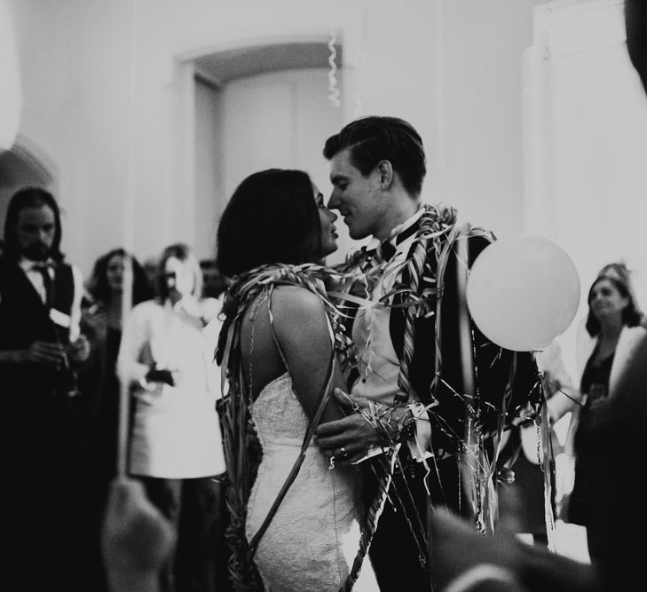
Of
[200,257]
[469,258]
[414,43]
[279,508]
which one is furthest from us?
[200,257]

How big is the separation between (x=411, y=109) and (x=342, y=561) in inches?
113

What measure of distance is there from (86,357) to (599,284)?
1.89 meters

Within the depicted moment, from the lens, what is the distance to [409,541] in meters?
1.58

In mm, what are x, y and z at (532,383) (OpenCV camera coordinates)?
(456, 191, 1666)

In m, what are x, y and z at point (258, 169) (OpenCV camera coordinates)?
(-0.39, -0.76, 4.60)

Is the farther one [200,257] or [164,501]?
[200,257]

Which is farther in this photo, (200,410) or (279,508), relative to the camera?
(200,410)

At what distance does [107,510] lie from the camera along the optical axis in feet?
10.9

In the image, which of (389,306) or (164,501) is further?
(164,501)

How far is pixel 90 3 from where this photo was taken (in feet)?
15.0

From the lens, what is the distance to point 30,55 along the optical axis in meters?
4.38

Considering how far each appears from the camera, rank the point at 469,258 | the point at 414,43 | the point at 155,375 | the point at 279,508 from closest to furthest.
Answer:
1. the point at 279,508
2. the point at 469,258
3. the point at 155,375
4. the point at 414,43

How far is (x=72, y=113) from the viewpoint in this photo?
4543 millimetres

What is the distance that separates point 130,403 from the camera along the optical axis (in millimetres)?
2873

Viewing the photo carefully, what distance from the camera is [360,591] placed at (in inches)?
54.9

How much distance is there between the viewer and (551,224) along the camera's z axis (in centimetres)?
360

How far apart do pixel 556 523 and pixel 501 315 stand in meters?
1.98

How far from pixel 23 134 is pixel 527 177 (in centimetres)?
280

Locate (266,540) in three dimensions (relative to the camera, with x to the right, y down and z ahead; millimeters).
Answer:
(-103, 444, 1388)

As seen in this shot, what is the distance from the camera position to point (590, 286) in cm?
318

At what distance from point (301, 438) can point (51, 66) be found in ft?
12.5

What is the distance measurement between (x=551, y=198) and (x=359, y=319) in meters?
2.20
